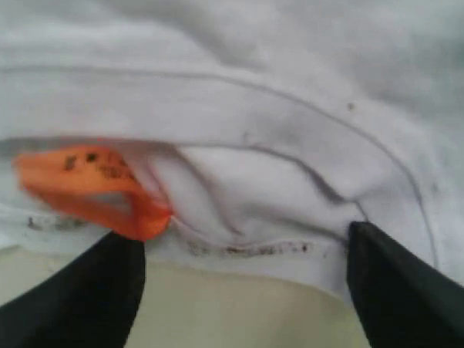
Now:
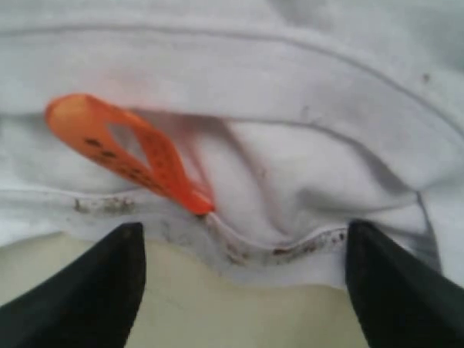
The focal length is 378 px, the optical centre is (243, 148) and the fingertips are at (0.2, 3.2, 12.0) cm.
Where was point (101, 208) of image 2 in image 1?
[53, 225]
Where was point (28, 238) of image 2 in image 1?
out of view
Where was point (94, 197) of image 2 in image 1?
[46, 215]
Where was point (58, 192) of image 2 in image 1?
[12, 210]
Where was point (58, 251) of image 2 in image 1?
[16, 262]
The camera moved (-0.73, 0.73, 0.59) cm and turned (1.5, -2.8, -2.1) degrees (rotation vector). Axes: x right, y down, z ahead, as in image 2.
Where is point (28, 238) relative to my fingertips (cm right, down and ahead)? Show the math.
Match in image 1: out of view, so can't triangulate
Depth by eye ≈ 11.5 cm
Right of the camera = (x − centre x) × depth / focal length = (28 − 243) × 11.5 / 378 = -6.5 cm
Down from the camera = (y − centre y) × depth / focal length = (238 − 148) × 11.5 / 378 = 2.7 cm
From the fingertips = (right, down, depth) − fingertips = (-6.5, 2.7, 11.5) − (0.2, 3.2, 12.0) = (-6.7, -0.5, -0.5) cm
Between the fingers? no
